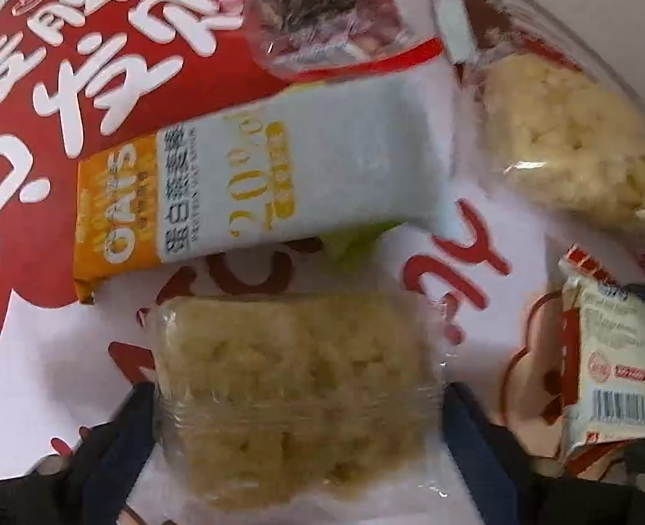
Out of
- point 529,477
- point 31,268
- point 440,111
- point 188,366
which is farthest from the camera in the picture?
point 440,111

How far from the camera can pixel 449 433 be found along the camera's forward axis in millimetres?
101

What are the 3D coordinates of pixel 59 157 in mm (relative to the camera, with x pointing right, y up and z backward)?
(-115, 49, -136)

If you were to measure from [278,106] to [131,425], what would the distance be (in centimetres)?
9.6

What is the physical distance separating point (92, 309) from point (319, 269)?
84 millimetres

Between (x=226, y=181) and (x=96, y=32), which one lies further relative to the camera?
(x=96, y=32)

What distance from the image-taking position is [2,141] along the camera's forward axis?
0.138m

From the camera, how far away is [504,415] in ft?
0.386

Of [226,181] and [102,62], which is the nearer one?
[226,181]

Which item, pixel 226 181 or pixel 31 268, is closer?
pixel 226 181

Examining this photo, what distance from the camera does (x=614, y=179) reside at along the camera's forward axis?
11.1 cm

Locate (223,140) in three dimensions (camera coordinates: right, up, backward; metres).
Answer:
(-0.028, 0.035, -0.103)

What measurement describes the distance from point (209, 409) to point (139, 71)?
0.153 m

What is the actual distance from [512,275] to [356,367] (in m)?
0.076

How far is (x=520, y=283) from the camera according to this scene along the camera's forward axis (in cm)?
13.1

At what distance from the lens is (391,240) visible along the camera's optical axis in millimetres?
132

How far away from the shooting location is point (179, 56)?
0.498ft

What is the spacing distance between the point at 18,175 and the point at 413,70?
0.615 ft

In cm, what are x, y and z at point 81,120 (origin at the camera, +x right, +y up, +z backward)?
(-10.8, 6.7, -14.1)

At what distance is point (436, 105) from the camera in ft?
0.491

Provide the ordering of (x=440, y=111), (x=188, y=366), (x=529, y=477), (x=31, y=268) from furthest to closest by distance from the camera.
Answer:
1. (x=440, y=111)
2. (x=31, y=268)
3. (x=188, y=366)
4. (x=529, y=477)

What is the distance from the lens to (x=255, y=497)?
0.084 metres

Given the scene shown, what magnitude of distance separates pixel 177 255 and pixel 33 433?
0.098 meters
